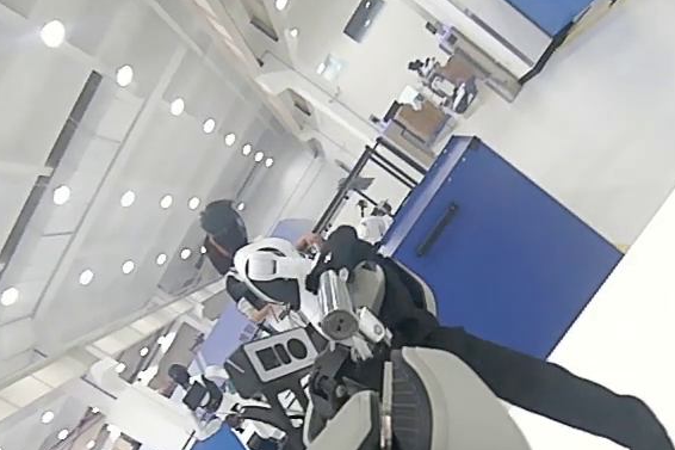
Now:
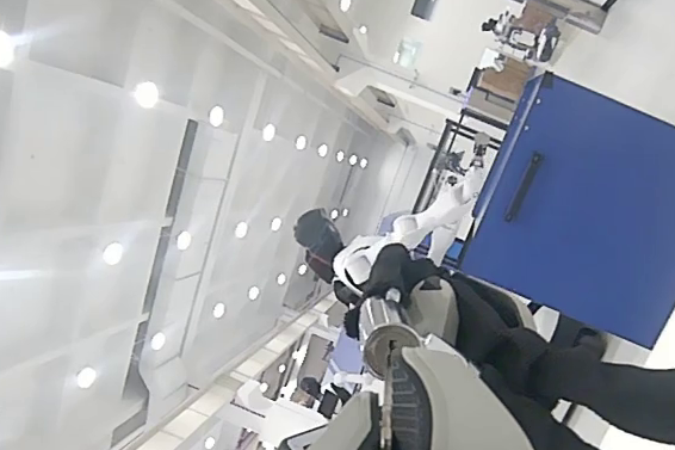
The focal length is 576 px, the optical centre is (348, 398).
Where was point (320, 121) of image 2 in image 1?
[232, 109]
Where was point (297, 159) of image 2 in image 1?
[202, 141]
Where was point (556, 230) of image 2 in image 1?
[450, 272]
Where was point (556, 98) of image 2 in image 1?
[478, 159]
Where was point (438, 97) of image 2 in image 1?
[355, 118]
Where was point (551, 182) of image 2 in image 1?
[454, 229]
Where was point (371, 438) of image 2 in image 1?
on the gripper
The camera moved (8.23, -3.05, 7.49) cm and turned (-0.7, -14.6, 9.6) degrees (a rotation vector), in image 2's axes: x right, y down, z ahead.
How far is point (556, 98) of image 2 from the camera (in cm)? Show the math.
In image 1: (478, 159)
Lens distortion: too large to triangulate
Depth by eye ≈ 99.5 cm
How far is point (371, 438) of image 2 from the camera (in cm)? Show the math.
In image 1: it moves with the camera, so can't triangulate
Depth by eye ≈ 11.4 cm
